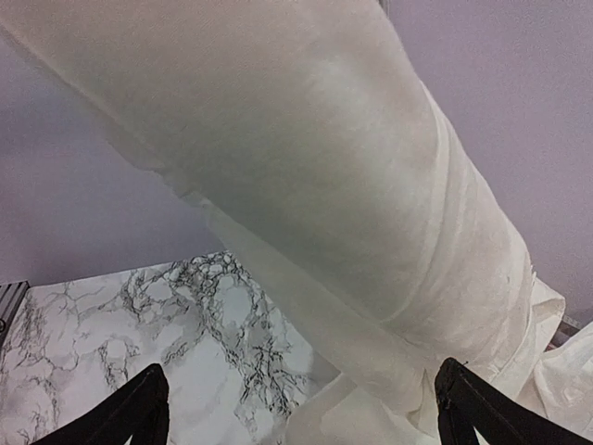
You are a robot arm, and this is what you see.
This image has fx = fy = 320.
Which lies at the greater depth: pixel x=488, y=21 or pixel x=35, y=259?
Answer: Pixel x=35, y=259.
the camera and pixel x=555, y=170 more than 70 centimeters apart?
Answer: No.
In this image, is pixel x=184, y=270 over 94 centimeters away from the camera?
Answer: No.
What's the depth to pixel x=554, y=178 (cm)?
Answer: 28.6 centimeters.
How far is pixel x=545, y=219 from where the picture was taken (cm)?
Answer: 30.8 centimeters.
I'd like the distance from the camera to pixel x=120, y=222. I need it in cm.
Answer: 47.9 centimeters.
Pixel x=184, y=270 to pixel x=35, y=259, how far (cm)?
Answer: 30.5 centimeters.
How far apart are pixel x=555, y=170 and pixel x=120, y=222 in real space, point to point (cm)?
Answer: 63.7 centimeters.
